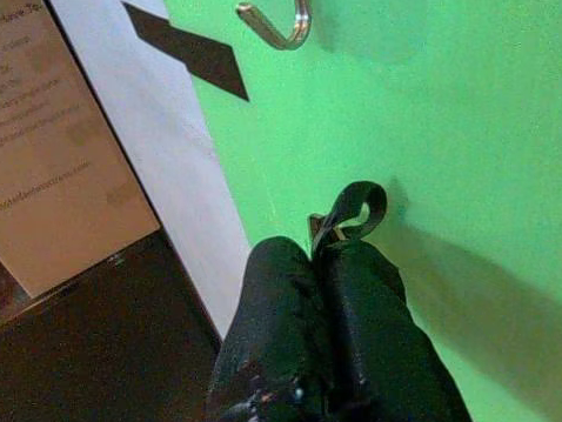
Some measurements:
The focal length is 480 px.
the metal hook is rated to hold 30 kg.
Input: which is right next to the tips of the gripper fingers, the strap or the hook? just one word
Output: strap
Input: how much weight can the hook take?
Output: 30 kg
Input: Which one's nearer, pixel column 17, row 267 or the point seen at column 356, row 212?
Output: the point seen at column 356, row 212
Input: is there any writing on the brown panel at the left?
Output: yes, there is
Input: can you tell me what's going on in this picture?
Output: a black gripper is up against a bright green panel with a looped black strap at its fingertips and a shiny metal hook above.
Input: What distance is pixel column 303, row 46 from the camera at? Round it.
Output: around 0.10 m
